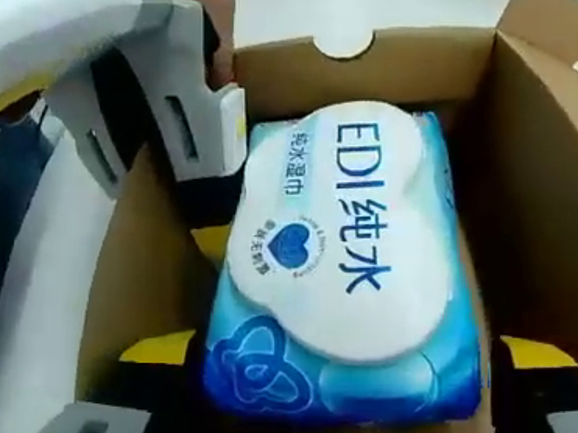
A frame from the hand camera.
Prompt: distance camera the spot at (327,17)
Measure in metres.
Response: 0.336

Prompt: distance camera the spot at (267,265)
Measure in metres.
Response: 0.106

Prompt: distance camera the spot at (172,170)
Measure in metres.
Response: 0.127

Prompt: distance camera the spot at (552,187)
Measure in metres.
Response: 0.092

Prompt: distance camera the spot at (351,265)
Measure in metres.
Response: 0.099

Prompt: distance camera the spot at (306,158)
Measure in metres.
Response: 0.127

